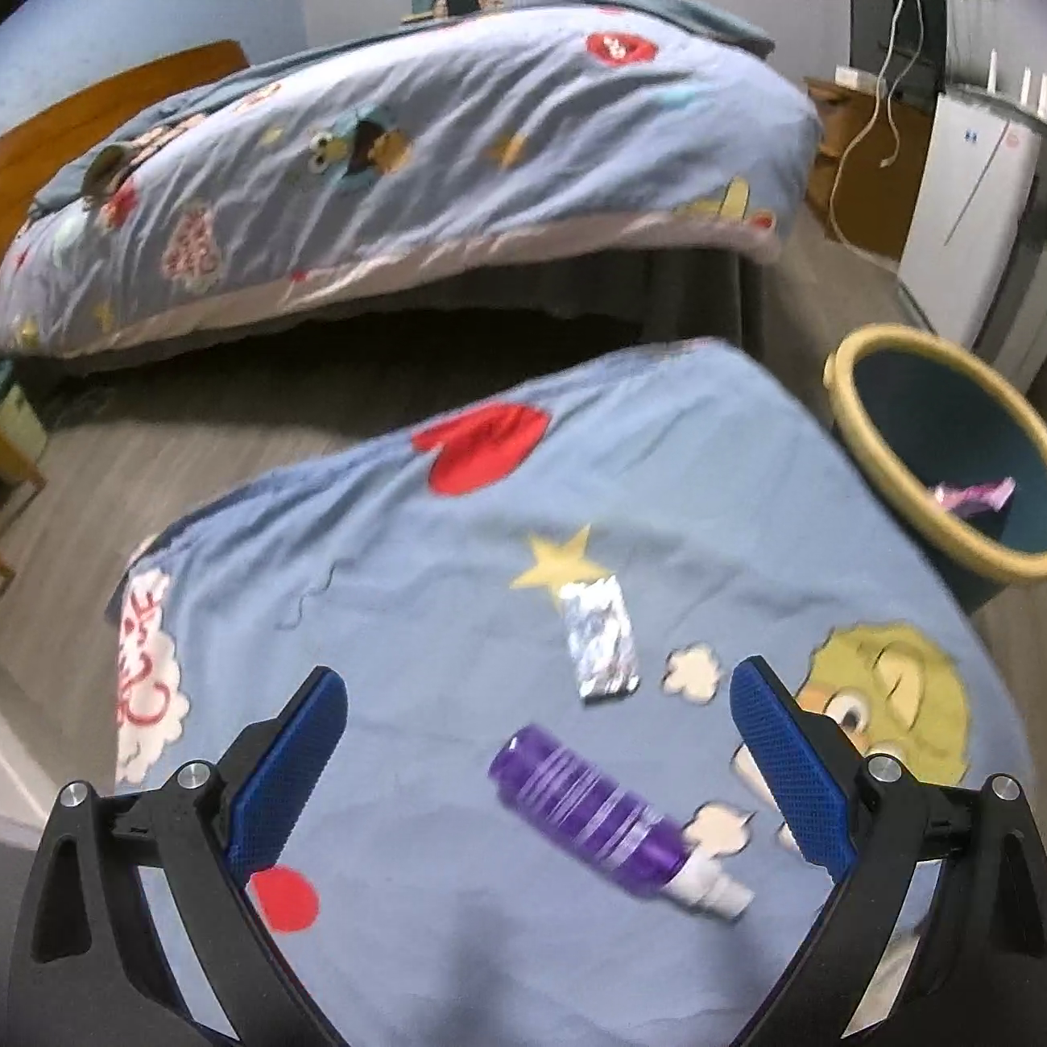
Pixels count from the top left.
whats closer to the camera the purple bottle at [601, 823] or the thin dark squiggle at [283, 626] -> purple bottle
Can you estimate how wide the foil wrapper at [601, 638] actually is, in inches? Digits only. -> 1.3
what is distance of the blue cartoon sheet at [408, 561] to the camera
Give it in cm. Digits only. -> 27.6
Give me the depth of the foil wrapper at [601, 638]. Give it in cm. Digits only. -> 24.5
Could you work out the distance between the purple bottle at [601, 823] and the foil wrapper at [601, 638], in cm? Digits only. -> 9.7
